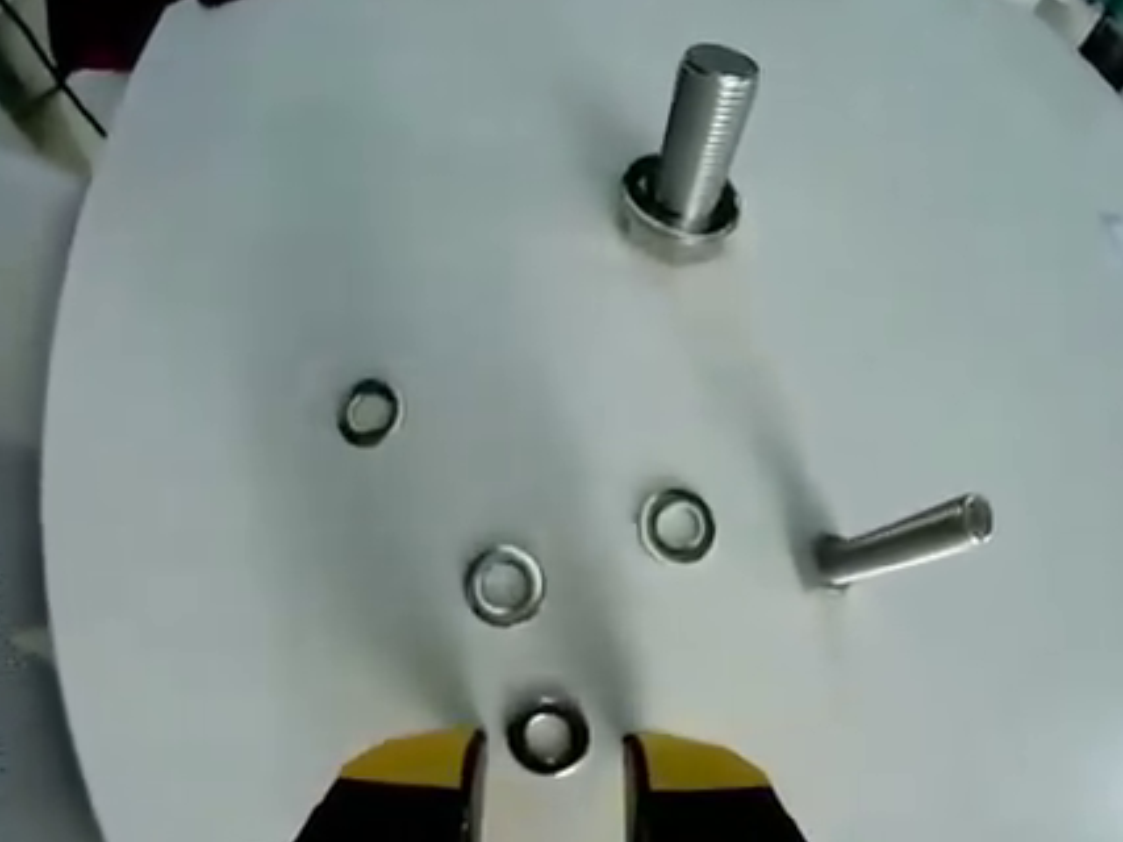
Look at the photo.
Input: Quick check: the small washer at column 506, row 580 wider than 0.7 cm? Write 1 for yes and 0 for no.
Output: 1
